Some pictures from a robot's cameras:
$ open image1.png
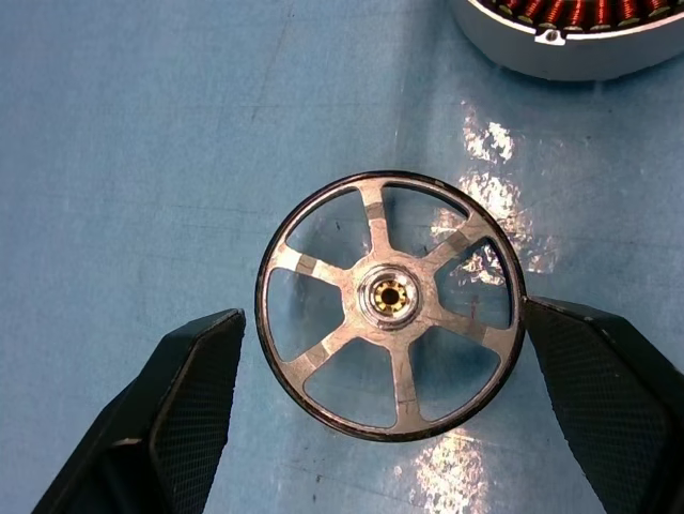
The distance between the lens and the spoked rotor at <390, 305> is 4.7 inches.
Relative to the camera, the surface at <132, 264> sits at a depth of 7.6 inches.
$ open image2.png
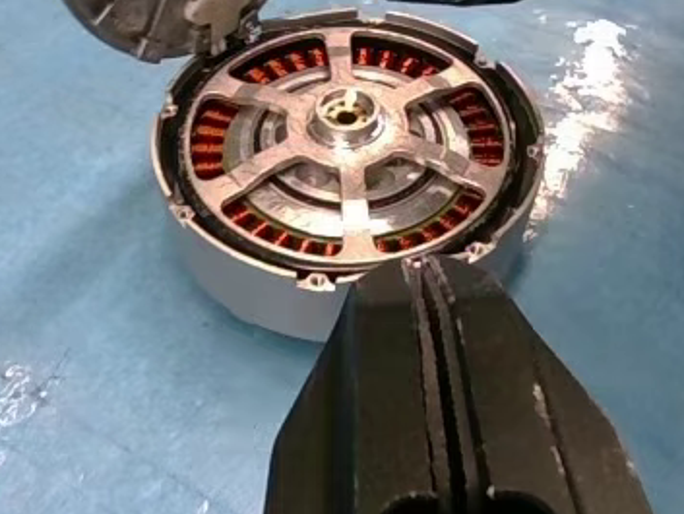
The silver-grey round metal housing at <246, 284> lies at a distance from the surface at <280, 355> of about 1.0 inches.
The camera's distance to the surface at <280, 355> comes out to 7.2 inches.
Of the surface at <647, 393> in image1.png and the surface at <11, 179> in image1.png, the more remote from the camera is the surface at <11, 179> in image1.png.
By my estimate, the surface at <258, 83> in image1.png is 6.9 inches from the camera.
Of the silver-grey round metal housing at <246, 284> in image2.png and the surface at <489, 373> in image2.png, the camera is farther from the silver-grey round metal housing at <246, 284> in image2.png.
